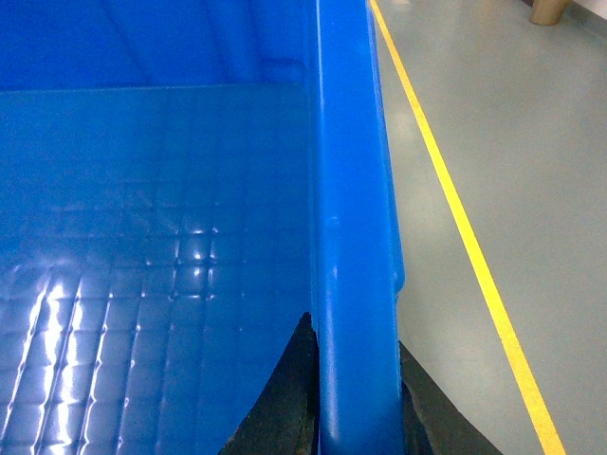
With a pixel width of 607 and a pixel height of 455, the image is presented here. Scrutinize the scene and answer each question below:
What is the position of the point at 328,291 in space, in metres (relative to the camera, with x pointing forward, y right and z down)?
(0.076, 0.004, 0.011)

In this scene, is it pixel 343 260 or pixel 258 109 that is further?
pixel 258 109

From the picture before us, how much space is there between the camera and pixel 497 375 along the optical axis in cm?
104.3

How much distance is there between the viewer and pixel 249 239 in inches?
9.90

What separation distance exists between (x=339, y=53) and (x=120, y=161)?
231 millimetres

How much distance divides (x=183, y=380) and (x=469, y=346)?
3.342 ft

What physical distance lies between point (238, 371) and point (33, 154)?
22.7cm

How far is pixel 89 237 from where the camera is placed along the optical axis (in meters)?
0.25

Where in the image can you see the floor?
[531,142]

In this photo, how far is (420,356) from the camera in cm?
103.1

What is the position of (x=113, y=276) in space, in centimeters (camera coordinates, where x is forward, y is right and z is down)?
(24.2, -12.7, 2.6)

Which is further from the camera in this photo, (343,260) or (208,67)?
(208,67)

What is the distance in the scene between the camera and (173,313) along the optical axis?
9.17 inches

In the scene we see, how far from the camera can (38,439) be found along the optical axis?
8.23 inches

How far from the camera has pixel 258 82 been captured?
0.29 meters

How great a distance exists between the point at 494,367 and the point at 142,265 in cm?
107.1

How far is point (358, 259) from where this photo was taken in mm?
78

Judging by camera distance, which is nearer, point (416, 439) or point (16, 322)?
point (416, 439)
